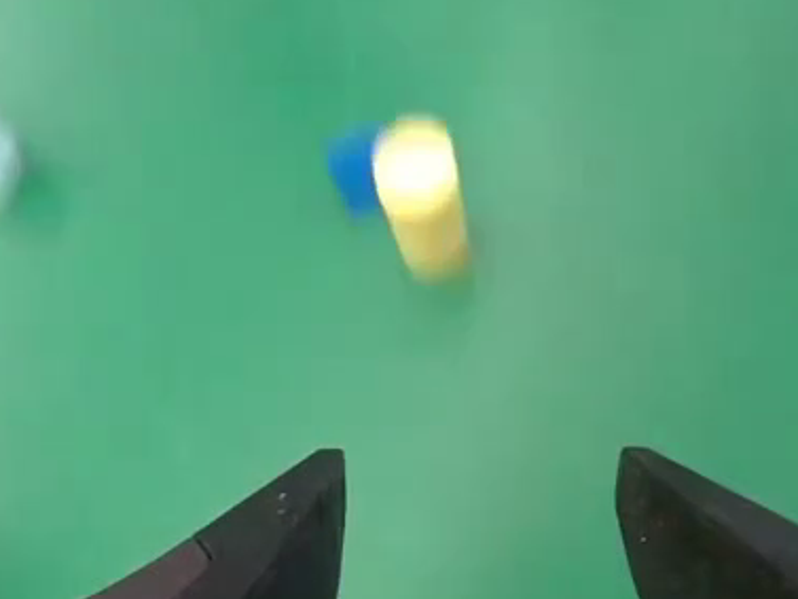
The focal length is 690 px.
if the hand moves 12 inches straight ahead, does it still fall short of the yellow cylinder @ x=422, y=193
no
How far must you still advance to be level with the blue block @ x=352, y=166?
~20.5 centimeters
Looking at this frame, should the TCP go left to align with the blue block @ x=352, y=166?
yes
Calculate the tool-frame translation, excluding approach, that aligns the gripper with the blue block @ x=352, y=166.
left: 3.9 centimeters, then up: 3.8 centimeters
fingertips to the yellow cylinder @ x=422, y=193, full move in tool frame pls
left: 0.9 centimeters, then up: 3.3 centimeters, then forward: 14.0 centimeters
